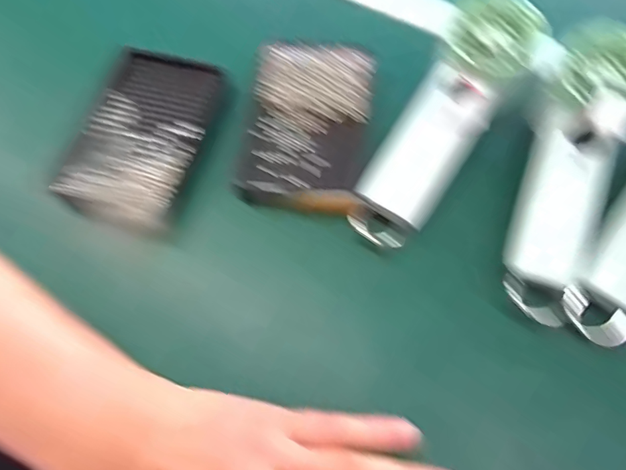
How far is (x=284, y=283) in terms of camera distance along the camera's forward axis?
23.35 inches

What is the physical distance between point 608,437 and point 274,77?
0.359 meters

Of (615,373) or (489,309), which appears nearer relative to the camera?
(615,373)

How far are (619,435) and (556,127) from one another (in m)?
0.216

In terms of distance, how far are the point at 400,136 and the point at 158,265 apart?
37.3 cm

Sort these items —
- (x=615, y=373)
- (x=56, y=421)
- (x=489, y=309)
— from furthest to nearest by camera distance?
(x=489, y=309) > (x=615, y=373) > (x=56, y=421)

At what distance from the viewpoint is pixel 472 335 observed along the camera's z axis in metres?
0.461

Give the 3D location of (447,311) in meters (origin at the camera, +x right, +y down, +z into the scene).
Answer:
(0.150, 0.085, 0.491)

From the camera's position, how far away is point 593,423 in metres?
0.327

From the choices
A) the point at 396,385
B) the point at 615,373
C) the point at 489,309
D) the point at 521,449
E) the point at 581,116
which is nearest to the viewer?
the point at 581,116

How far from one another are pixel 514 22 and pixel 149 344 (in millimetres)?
520

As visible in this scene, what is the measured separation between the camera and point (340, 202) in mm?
301

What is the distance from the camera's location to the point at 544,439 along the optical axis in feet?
1.171

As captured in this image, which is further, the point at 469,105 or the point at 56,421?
the point at 469,105

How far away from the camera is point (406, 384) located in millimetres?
498

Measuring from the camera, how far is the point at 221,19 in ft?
1.521

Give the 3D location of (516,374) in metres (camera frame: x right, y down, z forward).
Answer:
(0.187, 0.127, 0.405)

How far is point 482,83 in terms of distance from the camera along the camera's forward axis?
11.84 inches

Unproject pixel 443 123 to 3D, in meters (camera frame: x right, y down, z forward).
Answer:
(0.091, -0.077, 0.308)

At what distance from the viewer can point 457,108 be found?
305 mm

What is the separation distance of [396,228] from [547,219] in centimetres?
9.5

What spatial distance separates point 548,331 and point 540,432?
0.284ft

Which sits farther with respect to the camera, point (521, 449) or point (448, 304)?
point (448, 304)
